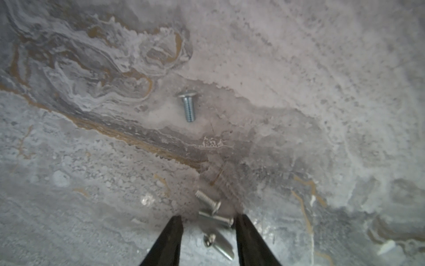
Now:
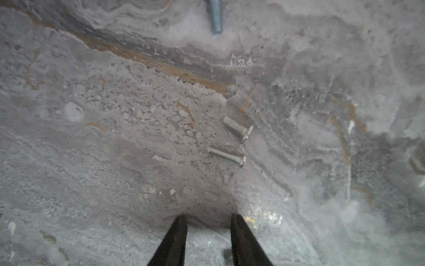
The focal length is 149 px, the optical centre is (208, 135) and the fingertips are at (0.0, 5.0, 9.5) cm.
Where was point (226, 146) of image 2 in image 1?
[199, 214]
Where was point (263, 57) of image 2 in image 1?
[232, 140]
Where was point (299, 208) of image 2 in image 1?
out of view
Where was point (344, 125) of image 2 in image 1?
[306, 199]
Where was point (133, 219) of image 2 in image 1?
out of view
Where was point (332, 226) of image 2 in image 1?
out of view
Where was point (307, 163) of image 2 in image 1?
[273, 231]
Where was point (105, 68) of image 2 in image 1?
[91, 144]
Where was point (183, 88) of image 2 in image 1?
[160, 163]
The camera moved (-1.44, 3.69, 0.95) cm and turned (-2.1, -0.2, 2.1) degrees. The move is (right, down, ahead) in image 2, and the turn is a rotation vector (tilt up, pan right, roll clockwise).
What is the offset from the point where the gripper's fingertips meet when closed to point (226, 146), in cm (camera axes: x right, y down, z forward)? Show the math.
Match in image 1: (199, 214)
Lens distortion: small, but non-square pixels can throw off triangulation
Depth by eye ~ 8.6 cm
Right of the camera = (x - centre x) * depth / focal length = (226 - 208) * 8.6 / 149 = 1.0 cm
Down from the camera = (y - centre y) * depth / focal length = (146 - 135) * 8.6 / 149 = 0.6 cm
Offset = (right, down, depth) - fingertips = (1.0, 0.6, 8.6) - (0.0, 5.0, 9.5) = (1.0, -4.4, -0.9) cm
Would the fingertips close on that exact spot? no
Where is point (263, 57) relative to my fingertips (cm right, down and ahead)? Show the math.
Match in image 1: (232, 140)
Lens distortion: small
Without the rotation = (232, 140) rotated by (2.1, 0.2, -2.1) degrees = (233, 134)
Parallax in y = 134 - 57 = 77 px
Pixels from centre = 134 - 135 = -1 px
Depth = (focal length * move down - pixels from centre * move ahead) / parallax = (149 * 3.69 - (-1) * 0.95) / 77 = (549.81 - (-0.95)) / 77 = 550.76 / 77 = 7.2 cm
Right of the camera ~ 2.6 cm
Down from the camera ~ -3.5 cm
Offset = (right, down, depth) - fingertips = (2.6, -3.5, 7.2) - (0.0, 5.0, 9.5) = (2.6, -8.5, -2.3) cm
Would the fingertips close on that exact spot? no
